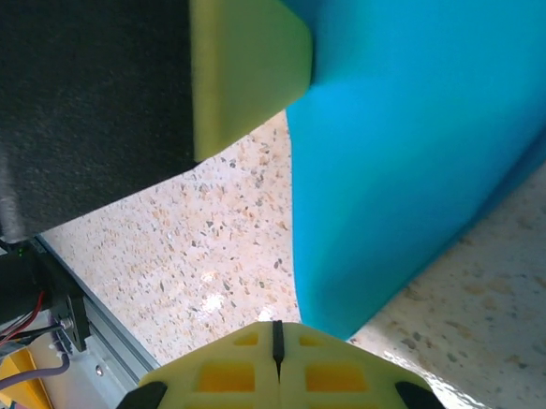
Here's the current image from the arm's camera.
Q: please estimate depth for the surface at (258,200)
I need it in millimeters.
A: approximately 117 mm
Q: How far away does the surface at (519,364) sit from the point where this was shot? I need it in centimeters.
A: approximately 7.4 cm
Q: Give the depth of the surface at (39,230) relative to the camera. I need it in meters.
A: approximately 0.061 m
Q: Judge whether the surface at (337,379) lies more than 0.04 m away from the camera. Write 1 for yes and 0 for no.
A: 1
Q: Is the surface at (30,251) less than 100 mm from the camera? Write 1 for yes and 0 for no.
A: 0
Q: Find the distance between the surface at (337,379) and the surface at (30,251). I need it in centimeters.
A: approximately 37.9 cm
